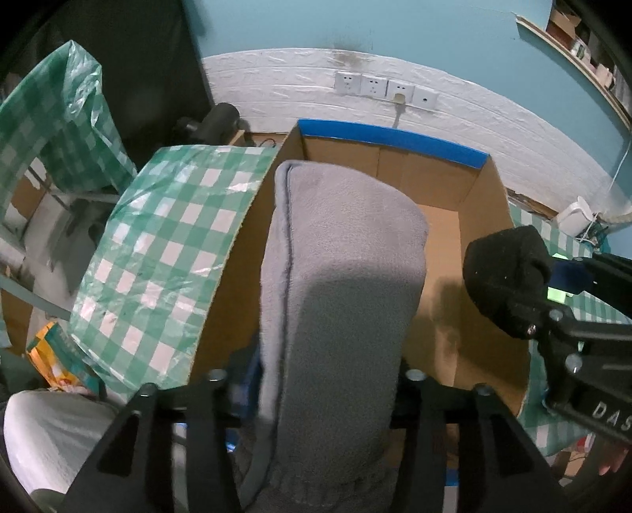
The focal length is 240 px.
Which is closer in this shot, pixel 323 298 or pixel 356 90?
pixel 323 298

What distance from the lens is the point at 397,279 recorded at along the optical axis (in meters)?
0.10

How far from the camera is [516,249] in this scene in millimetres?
86

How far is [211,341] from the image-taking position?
15.4 centimetres

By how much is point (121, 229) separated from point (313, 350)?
15.92 inches

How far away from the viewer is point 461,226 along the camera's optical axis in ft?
0.90

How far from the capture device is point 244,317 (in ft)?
0.67

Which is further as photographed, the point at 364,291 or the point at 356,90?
the point at 356,90

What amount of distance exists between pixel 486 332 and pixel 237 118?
96.5cm

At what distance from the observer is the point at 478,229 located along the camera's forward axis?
0.23 m

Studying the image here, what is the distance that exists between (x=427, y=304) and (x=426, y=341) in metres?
0.04

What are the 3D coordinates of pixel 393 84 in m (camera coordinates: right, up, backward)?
(0.248, 0.572, -0.577)

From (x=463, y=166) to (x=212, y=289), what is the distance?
0.34m

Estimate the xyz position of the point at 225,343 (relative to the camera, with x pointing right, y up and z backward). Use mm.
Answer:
(-69, -60, -172)

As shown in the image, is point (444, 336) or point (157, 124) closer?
point (444, 336)

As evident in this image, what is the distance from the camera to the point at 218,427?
0.05m

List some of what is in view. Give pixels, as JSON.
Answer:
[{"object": "rolled grey fleece cloth", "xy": [344, 253]}]

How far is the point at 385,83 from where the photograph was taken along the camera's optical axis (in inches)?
23.01
